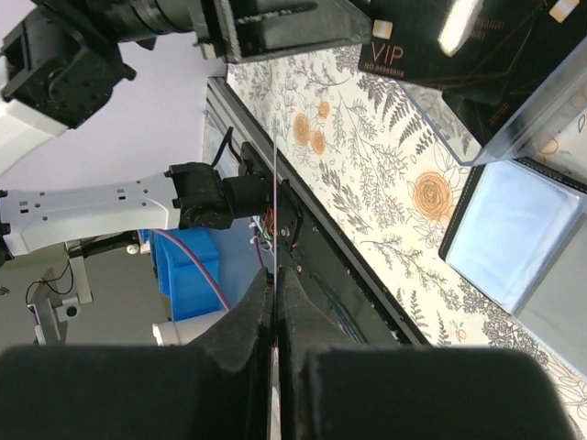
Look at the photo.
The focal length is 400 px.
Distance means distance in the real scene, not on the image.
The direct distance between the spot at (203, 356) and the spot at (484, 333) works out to 32.5 cm.
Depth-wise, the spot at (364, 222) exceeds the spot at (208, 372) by 38.3 cm.
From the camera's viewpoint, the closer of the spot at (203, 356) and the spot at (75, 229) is the spot at (203, 356).
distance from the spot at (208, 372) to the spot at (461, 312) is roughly 33.1 cm
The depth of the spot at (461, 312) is 32.6 cm.
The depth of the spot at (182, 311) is 88.0 cm.
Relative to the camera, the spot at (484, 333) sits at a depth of 30.9 cm.
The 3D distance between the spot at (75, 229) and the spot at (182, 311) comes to 46.5 cm.
